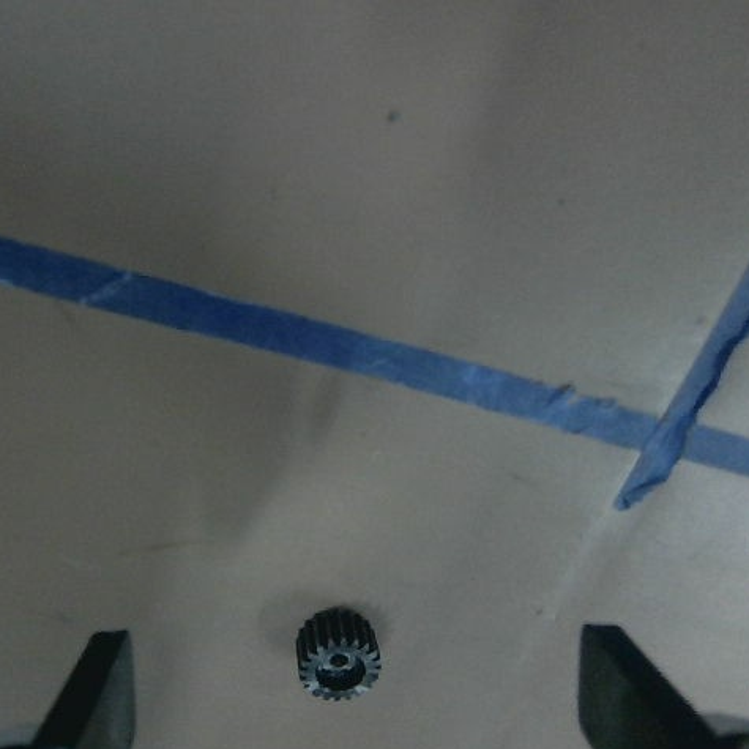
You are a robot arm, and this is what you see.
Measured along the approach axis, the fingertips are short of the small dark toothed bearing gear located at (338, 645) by 0.025 metres.
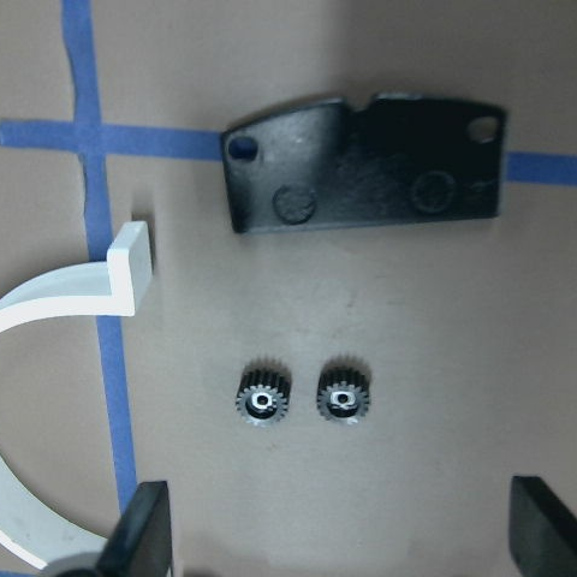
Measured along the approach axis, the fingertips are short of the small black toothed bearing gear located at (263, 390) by 0.059 metres.
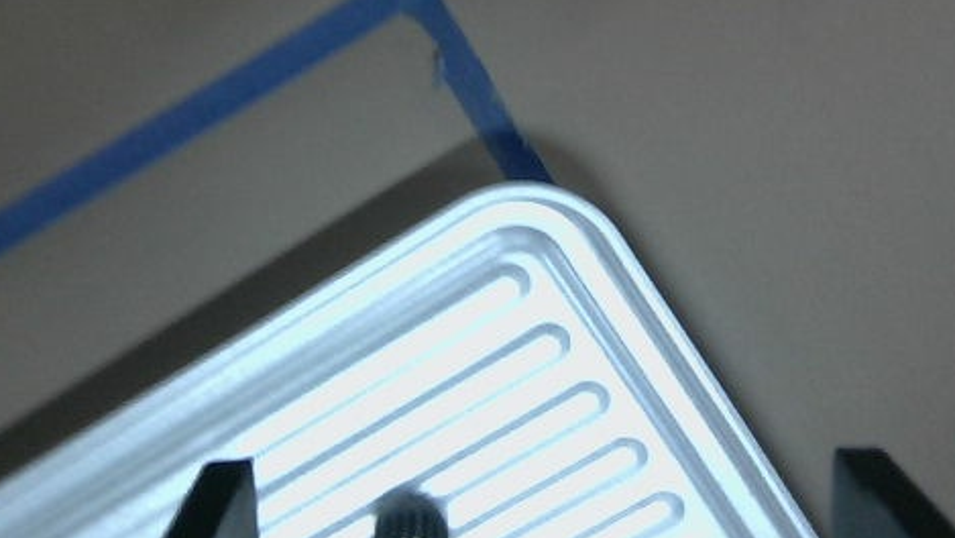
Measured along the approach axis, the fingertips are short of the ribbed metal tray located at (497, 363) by 0.090 metres.
